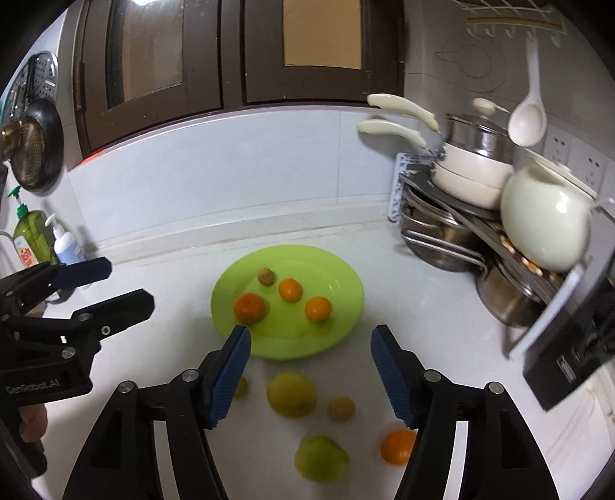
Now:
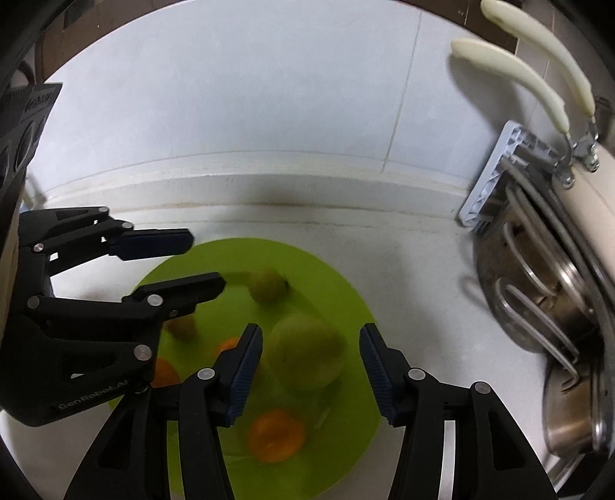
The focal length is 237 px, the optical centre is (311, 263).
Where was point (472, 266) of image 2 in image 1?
[401, 239]
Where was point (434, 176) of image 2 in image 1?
[366, 198]
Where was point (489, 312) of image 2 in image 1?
[416, 256]
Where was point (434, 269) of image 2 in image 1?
[377, 245]
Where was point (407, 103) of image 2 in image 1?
[341, 163]
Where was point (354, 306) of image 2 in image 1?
[337, 262]
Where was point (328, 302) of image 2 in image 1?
[324, 263]
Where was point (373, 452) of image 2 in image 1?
[368, 322]
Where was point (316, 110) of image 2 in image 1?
[297, 177]
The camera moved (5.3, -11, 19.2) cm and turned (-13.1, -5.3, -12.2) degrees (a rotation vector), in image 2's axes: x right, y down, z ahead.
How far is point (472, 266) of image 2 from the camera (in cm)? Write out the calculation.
Match in image 1: (401, 239)
Lens distortion: too large to triangulate
Depth ≈ 24.5 cm
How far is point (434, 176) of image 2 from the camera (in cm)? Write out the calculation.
Match in image 1: (366, 198)
Lens distortion: too large to triangulate
Depth ≈ 25.6 cm
